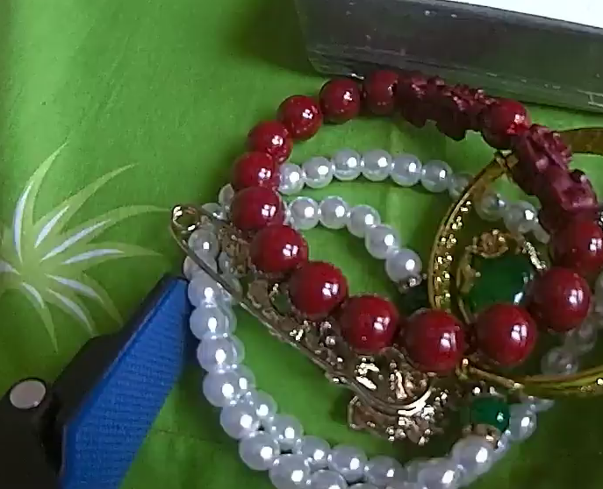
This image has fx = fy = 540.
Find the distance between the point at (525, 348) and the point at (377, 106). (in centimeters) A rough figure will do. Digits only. 7
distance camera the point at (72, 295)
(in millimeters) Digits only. 133
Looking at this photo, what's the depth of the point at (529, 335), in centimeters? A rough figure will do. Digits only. 9
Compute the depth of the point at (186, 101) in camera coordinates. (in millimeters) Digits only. 154
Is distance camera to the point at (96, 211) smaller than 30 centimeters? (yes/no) Yes
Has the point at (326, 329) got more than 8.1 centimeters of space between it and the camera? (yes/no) Yes
